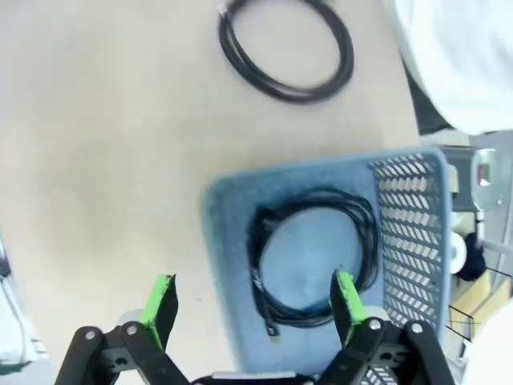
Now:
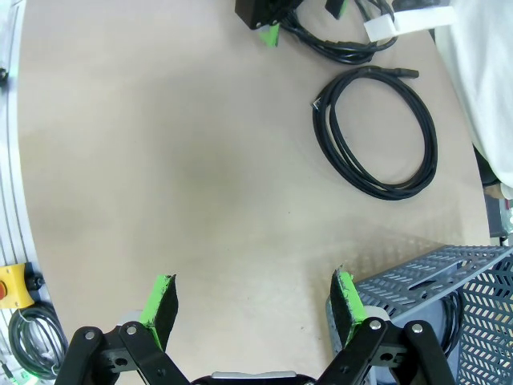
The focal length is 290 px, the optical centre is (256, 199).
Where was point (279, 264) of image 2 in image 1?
[171, 150]
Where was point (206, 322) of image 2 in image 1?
[102, 201]
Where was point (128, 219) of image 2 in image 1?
[54, 106]
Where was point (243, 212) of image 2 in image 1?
[144, 101]
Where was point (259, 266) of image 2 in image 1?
[152, 150]
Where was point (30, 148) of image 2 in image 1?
out of view
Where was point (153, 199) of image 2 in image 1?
[75, 89]
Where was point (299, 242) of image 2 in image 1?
[192, 131]
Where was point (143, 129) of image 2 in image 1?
[78, 36]
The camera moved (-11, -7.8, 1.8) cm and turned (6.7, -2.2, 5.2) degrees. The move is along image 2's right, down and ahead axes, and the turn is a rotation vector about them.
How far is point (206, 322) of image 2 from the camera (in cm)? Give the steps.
Same point in image 1: (102, 201)
Lens distortion: too large to triangulate
Depth: about 28.9 cm
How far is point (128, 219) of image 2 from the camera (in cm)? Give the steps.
Same point in image 1: (54, 106)
Lens distortion: too large to triangulate
Depth: about 28.3 cm
